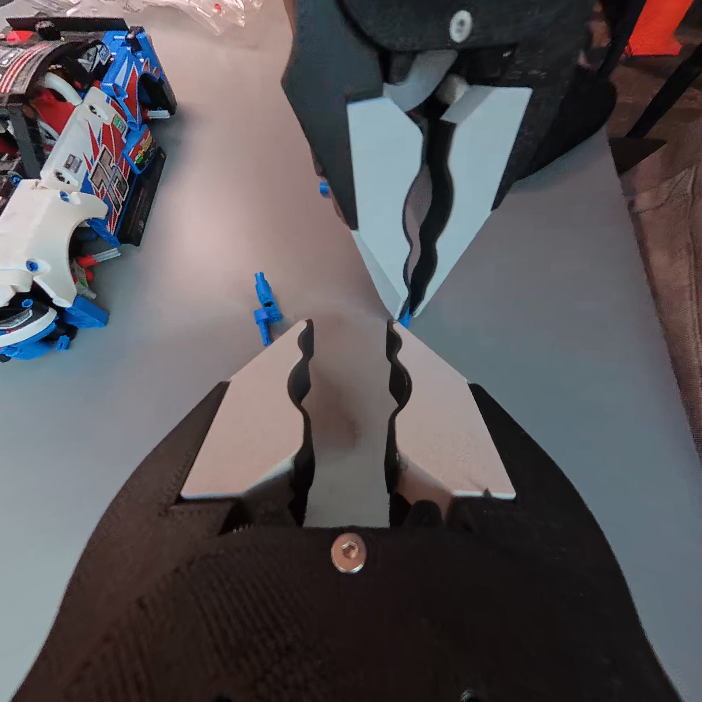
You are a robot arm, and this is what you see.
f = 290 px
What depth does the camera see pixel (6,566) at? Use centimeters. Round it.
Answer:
13 cm
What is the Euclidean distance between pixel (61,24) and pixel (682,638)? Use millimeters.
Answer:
530 mm
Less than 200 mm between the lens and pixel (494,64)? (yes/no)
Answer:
yes
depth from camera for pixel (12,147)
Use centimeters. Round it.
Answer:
23 cm
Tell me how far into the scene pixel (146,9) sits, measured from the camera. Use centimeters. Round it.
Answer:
34 cm
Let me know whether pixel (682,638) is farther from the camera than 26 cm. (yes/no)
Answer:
no
